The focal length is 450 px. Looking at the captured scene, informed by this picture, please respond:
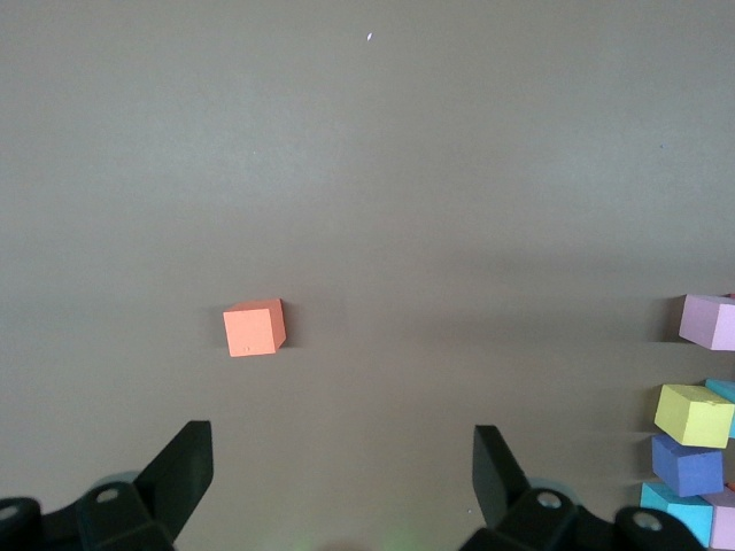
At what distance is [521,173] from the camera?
58.4 centimetres

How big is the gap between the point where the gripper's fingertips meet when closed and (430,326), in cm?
46.9

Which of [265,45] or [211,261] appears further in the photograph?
[211,261]

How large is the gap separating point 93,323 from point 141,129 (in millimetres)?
282

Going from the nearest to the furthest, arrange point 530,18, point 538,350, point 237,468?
point 530,18
point 538,350
point 237,468

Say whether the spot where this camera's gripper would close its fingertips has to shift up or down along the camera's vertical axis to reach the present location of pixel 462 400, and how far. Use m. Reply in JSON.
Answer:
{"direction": "down", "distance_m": 0.111}

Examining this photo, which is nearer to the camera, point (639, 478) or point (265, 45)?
point (265, 45)

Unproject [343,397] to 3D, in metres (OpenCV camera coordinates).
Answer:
(-0.039, 0.170, 0.646)

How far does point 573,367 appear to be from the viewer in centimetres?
63.2

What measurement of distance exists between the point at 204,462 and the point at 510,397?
0.568m

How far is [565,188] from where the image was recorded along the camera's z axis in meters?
0.586

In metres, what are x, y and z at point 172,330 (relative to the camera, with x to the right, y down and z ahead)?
(-0.283, 0.071, 0.632)

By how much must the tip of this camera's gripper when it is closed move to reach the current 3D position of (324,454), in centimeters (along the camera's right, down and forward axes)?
(-5.9, 19.7, 49.9)

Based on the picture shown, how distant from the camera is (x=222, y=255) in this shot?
0.611m

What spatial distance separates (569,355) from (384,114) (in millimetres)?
419

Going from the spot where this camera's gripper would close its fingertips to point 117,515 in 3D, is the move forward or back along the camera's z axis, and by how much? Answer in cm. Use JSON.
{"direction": "back", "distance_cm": 6.7}

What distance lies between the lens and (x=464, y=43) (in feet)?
1.824

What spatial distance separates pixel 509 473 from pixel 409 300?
500mm

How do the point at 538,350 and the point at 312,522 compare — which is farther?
the point at 312,522

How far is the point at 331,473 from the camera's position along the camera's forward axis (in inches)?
26.35

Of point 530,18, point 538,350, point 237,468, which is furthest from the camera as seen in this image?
point 237,468

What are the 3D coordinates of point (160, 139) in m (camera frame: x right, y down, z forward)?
(-0.278, -0.186, 0.584)

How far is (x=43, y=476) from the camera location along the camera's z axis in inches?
26.73

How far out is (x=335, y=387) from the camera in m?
0.644

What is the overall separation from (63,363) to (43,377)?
1.58 inches

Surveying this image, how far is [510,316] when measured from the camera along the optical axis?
61.9cm

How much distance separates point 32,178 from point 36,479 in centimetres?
45.6
